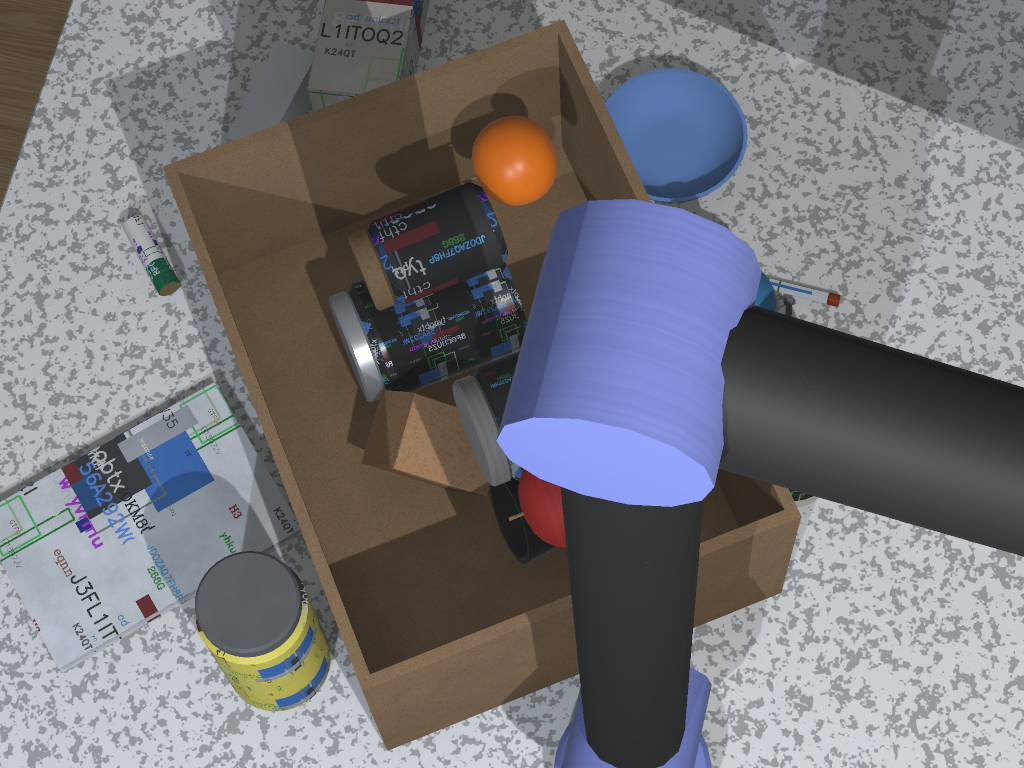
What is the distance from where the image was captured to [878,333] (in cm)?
161.6

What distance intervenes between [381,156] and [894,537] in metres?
0.463

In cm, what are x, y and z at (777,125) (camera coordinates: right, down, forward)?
(20.6, -20.1, 168.6)

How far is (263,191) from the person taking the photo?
61.71 inches

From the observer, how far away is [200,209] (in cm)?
155.6

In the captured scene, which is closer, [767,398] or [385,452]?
[767,398]

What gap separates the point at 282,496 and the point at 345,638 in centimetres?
22.9

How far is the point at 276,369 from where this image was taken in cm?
162.1

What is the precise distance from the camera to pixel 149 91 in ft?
5.640

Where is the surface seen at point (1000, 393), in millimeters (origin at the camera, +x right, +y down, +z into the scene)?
(184, 4, 816)

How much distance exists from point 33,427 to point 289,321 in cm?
20.5

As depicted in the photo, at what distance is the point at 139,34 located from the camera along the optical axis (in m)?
1.739

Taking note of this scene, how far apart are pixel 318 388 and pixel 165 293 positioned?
0.142 meters

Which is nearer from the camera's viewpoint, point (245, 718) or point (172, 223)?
point (245, 718)

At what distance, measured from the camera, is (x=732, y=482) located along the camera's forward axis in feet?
4.996

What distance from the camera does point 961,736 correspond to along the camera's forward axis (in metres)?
1.500

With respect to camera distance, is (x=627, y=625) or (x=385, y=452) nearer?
(x=627, y=625)
